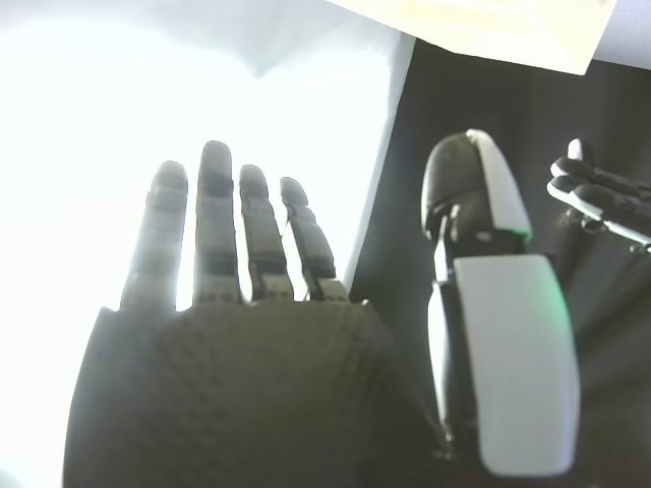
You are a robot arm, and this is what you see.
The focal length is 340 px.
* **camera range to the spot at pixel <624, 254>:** 67.6 cm.
